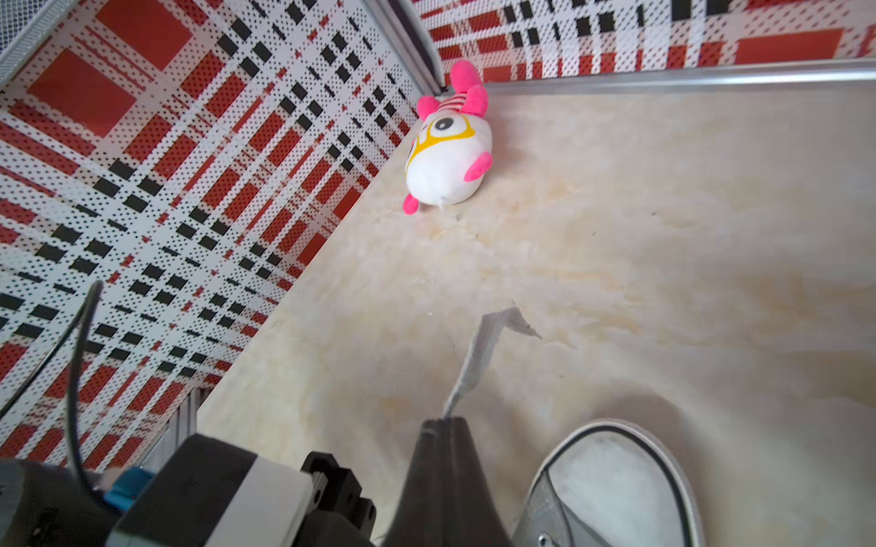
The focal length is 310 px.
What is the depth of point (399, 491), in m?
0.27
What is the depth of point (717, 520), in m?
0.16
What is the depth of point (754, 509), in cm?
15.9
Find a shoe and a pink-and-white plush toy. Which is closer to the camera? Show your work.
Shoe: pixel (609, 492), depth ~ 16.2 cm
Pink-and-white plush toy: pixel (451, 158), depth ~ 35.2 cm
Compare the depths: 16.2 < 35.2
Answer: shoe
